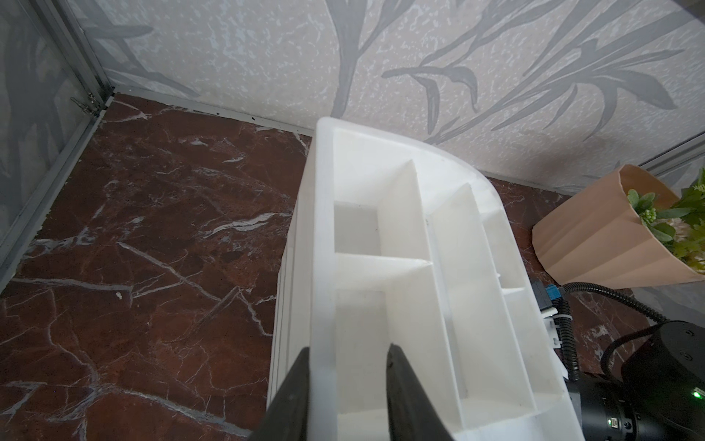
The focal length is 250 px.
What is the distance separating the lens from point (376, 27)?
0.37 m

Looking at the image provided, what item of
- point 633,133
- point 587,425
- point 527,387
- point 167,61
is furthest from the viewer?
point 633,133

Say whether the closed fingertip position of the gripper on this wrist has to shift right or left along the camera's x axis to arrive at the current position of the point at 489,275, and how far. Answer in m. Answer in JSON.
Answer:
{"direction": "right", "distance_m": 0.100}

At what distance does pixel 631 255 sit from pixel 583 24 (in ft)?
1.13

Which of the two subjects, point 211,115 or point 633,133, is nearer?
point 211,115

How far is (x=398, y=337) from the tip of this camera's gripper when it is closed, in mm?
92

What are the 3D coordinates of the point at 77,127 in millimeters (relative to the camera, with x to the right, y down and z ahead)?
(-429, -135, 387)

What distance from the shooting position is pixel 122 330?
27.0 cm

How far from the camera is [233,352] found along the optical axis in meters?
0.29

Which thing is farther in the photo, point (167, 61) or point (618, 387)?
point (167, 61)

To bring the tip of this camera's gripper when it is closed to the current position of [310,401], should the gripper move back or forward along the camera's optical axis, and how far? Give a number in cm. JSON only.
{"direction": "back", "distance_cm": 1.7}

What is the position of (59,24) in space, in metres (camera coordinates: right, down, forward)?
(-0.375, -0.235, 0.317)

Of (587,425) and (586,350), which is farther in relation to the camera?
(586,350)

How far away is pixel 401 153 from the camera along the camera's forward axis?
176 millimetres

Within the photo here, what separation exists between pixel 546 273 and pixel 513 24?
17.65 inches

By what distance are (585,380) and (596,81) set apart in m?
0.49

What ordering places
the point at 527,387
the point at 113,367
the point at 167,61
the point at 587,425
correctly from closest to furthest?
1. the point at 527,387
2. the point at 587,425
3. the point at 113,367
4. the point at 167,61

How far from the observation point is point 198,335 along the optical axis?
0.952ft

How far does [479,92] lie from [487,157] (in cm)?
18.8

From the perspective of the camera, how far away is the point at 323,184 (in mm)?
120

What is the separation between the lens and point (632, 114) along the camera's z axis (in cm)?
52.1

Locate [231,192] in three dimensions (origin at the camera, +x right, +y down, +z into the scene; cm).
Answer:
(-18.3, -3.8, 37.9)

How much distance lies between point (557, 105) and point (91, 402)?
81.0 centimetres

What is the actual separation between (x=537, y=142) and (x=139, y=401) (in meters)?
0.80

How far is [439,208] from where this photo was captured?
22.1 centimetres

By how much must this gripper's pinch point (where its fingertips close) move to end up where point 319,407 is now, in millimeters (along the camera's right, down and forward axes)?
(-10, 5, -17)

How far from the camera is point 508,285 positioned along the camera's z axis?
18.8 centimetres
